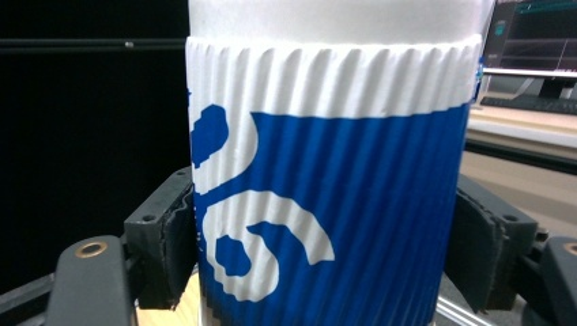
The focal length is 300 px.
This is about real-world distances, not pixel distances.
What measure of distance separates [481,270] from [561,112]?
1.576 metres

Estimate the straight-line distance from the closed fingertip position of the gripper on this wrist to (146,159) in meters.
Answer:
1.336

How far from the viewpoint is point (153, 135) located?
1283mm

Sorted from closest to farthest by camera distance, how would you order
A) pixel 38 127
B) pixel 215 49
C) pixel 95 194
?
pixel 215 49
pixel 38 127
pixel 95 194

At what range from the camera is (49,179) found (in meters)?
1.043

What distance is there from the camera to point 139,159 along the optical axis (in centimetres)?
127.1

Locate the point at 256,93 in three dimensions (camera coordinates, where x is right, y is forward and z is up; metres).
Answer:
(-0.005, 0.050, 0.012)

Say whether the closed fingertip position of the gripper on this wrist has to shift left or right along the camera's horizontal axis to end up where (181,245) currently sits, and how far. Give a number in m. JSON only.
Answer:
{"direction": "left", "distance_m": 0.035}

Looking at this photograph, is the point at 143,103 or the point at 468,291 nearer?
the point at 468,291

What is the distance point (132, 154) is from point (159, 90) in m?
0.293

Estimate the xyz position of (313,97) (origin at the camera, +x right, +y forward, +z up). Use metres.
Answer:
(0.004, 0.048, 0.011)

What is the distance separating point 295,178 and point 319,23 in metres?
0.026

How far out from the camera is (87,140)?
1097 mm

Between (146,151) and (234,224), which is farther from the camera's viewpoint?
(146,151)

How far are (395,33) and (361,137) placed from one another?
0.017 metres

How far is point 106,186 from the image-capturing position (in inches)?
47.10

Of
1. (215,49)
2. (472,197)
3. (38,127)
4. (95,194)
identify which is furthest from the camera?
(95,194)

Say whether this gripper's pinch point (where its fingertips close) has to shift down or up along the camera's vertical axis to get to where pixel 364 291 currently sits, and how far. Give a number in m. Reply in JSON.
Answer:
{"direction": "down", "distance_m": 0.017}

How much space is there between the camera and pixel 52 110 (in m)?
0.985

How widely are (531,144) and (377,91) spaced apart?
4.475 ft

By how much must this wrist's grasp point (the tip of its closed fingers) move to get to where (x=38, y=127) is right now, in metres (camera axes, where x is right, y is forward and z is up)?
(-0.835, 0.862, 0.131)

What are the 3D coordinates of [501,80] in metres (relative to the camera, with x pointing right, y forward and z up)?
(1.227, 1.676, 0.477)

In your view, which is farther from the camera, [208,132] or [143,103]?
[143,103]

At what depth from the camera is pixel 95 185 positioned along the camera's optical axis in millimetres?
1161

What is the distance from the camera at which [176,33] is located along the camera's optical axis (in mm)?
1179

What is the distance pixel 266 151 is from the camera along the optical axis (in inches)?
2.06

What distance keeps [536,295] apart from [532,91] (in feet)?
6.579
